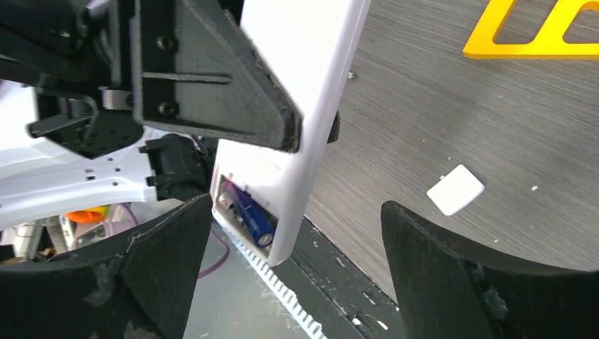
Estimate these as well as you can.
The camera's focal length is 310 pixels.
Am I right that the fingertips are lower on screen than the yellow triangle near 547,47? Yes.
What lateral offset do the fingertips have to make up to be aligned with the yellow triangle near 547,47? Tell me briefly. Just about 22.8 cm to the right.
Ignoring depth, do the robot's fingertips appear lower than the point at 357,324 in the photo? No.
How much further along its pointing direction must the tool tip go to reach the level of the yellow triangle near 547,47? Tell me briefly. Roughly 18.1 cm ahead of the tips.
